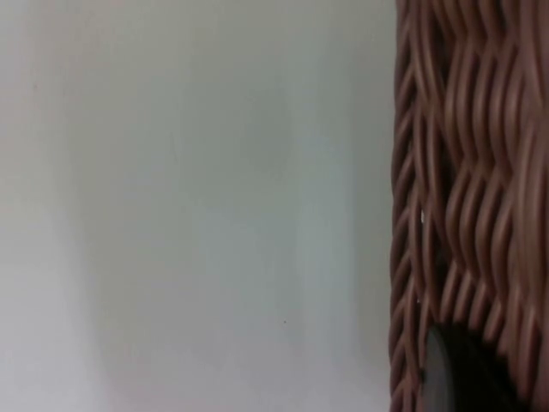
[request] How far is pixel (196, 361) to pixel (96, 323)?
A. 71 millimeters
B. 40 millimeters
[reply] B.
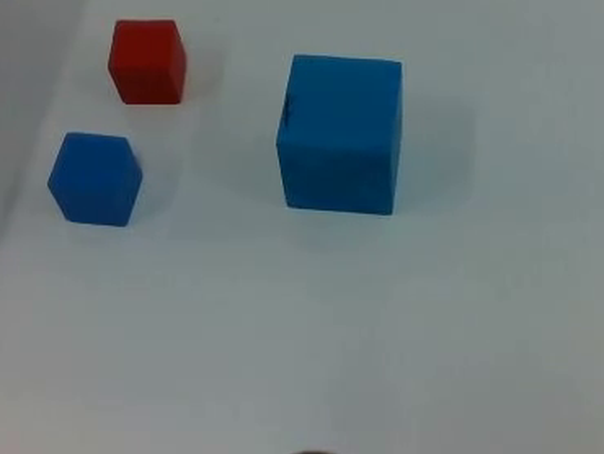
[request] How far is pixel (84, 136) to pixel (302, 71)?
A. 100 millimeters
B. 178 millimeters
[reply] A.
